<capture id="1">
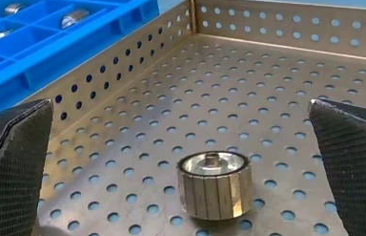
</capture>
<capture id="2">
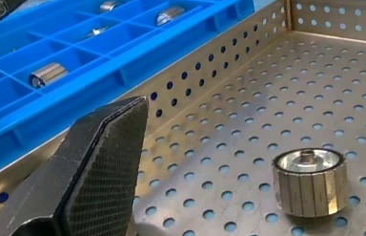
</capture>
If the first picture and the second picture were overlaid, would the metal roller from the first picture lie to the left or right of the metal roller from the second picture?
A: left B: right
A
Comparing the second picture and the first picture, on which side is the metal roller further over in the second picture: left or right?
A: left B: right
B
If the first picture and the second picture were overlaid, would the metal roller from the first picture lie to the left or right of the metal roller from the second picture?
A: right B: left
B
